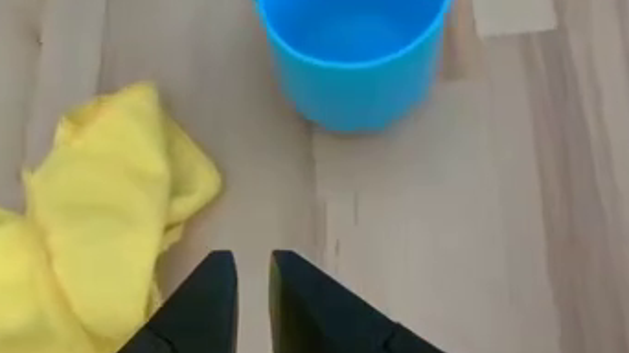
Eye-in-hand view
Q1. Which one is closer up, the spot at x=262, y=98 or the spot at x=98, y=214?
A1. spot at x=98, y=214

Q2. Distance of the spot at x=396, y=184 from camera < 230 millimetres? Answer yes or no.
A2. No.

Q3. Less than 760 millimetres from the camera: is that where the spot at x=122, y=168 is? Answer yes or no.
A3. Yes.

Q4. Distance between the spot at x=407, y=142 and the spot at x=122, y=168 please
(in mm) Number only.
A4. 158

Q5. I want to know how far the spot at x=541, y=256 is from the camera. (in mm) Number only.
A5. 320

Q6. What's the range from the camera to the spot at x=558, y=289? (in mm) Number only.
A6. 314

